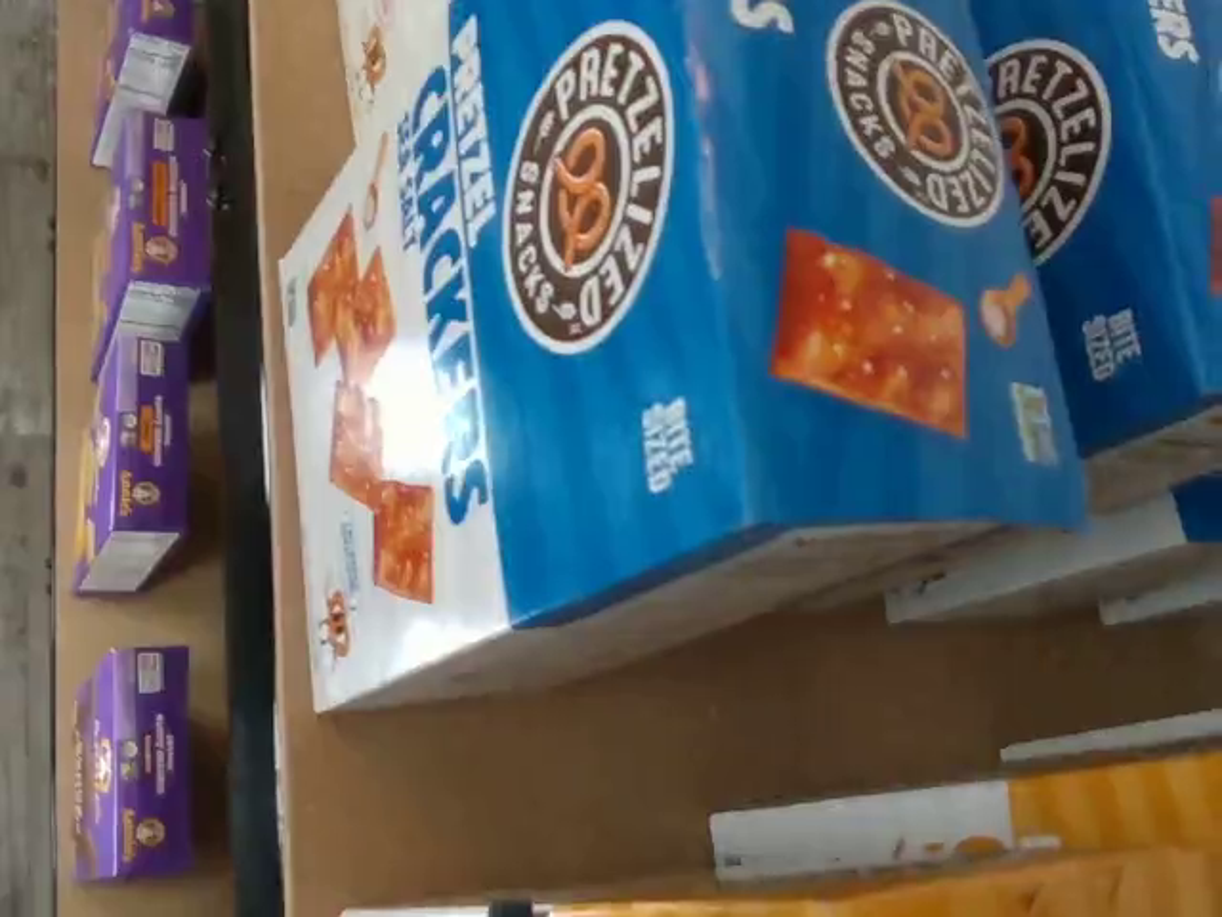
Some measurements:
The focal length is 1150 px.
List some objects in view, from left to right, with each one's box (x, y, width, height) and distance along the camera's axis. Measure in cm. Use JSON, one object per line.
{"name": "purple snack box", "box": [73, 648, 120, 233], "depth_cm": 71.9}
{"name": "purple snack box", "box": [74, 334, 115, 260], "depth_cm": 77.0}
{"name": "purple snack box", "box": [92, 113, 118, 265], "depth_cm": 82.0}
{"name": "purple snack box", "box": [92, 0, 103, 168], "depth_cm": 89.6}
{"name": "blue pretzel cracker box", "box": [281, 0, 804, 709], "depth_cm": 18.6}
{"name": "orange and white box", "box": [710, 751, 512, 130], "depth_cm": 23.7}
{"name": "blue pretzel cracker box", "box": [974, 0, 248, 504], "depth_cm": 25.0}

